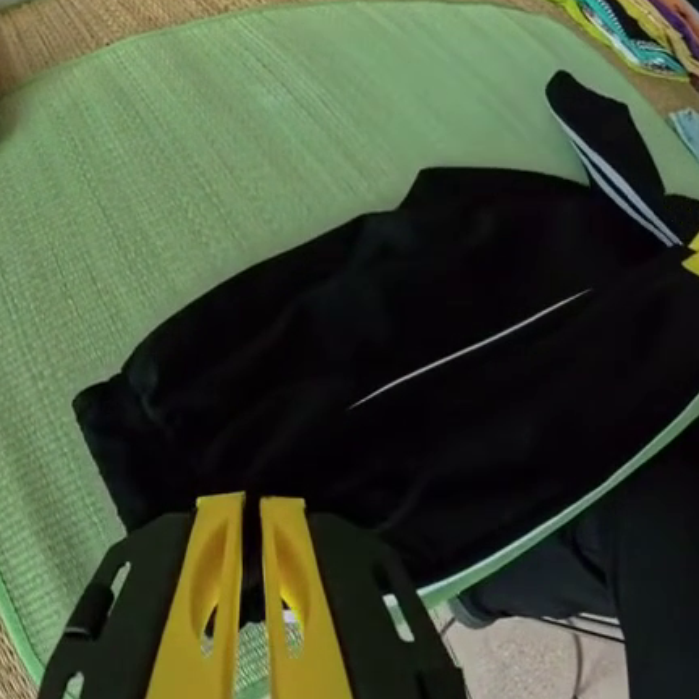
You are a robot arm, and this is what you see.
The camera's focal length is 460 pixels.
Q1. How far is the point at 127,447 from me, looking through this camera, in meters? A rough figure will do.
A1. About 0.32m.

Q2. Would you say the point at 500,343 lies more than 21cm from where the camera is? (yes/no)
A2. Yes.

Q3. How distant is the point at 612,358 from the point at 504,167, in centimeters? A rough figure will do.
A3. It comes to 26cm.

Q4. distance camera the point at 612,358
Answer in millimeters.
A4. 460mm.

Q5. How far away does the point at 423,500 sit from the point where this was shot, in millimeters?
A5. I'd estimate 354mm.

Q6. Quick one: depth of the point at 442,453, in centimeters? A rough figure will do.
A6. Somewhere near 37cm.

